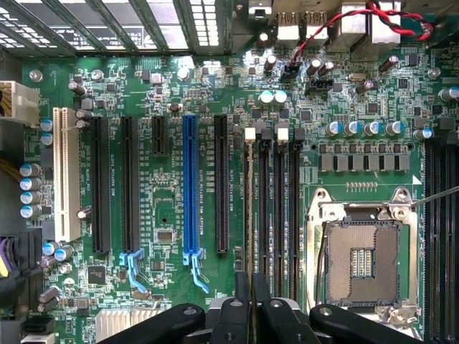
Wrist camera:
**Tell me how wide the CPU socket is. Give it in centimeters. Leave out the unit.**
5.0

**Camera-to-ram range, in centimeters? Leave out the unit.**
19.0

